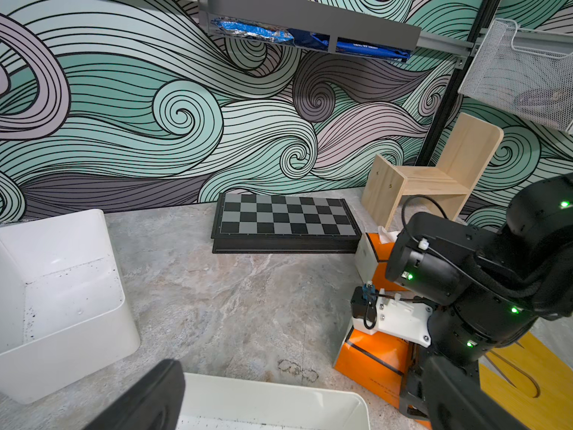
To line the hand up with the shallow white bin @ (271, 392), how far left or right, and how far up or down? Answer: Left: 3.2 cm, down: 16.3 cm
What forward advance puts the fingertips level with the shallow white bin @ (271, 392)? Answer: 9.3 cm
